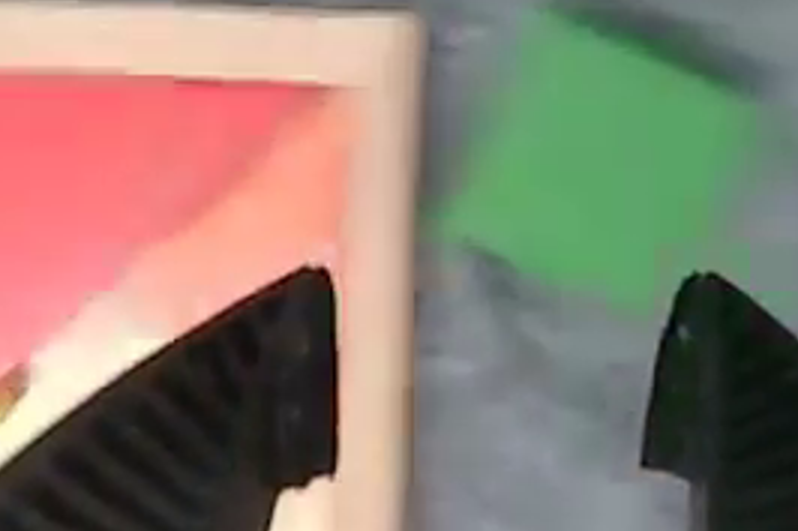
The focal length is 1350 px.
Q1. Which way must the green square move to be centred horizontally in the photo, right or left?
A1. left

Q2. Is the width of the green square shorter than 0.02 metres? Answer yes or no.
A2. no

